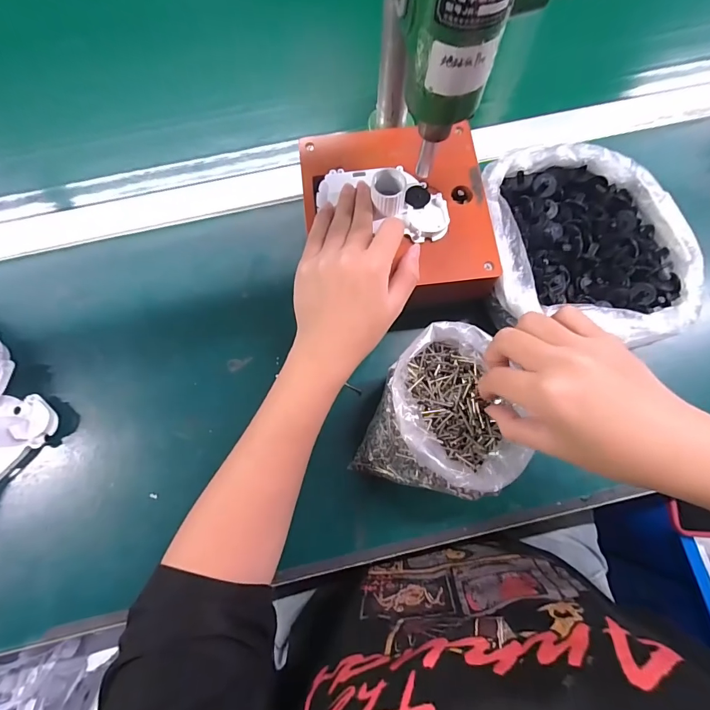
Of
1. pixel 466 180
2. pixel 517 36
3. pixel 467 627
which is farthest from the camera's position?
pixel 517 36

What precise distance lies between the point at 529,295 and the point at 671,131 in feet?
1.01

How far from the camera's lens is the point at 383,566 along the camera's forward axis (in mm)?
356

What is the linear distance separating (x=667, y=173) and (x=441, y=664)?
50.6 centimetres

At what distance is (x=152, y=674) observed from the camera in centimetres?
22.5

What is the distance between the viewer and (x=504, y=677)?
0.20m

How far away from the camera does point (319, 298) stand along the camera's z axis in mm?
280

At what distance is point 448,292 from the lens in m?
0.39

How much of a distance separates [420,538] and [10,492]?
356 millimetres

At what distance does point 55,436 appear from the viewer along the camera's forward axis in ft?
1.14

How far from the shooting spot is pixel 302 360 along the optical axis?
28.8cm

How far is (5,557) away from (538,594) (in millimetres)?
419

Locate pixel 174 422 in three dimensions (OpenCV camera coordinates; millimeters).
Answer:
(-163, 61, 357)

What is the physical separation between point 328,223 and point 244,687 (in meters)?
0.31

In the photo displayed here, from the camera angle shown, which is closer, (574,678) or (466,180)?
(574,678)

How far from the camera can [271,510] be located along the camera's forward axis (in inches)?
11.02

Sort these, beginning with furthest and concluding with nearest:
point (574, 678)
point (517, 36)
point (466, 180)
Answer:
point (517, 36), point (466, 180), point (574, 678)

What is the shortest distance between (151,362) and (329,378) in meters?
0.19

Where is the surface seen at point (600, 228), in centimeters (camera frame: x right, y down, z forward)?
(21.6, -11.2, 34.8)

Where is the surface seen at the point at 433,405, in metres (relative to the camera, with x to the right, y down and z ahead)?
(0.059, 0.038, 0.296)

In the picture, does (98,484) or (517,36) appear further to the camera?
(517,36)

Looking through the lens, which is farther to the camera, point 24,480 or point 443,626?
point 24,480

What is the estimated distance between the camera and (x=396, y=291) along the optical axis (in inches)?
11.47
